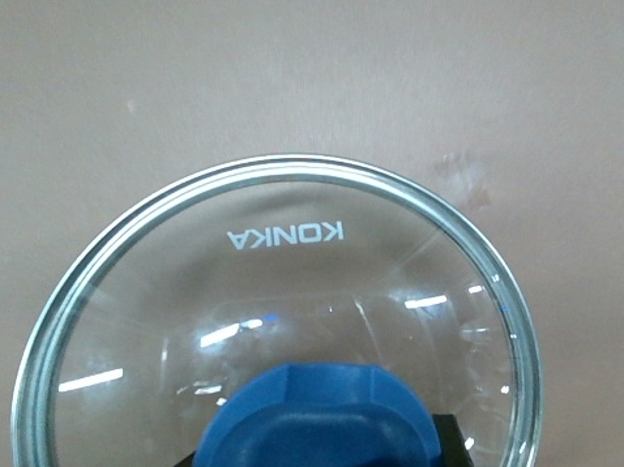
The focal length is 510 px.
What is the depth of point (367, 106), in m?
0.246
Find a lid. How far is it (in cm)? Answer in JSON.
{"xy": [265, 262], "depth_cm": 18.5}
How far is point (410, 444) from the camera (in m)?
0.119
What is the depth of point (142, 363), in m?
0.175
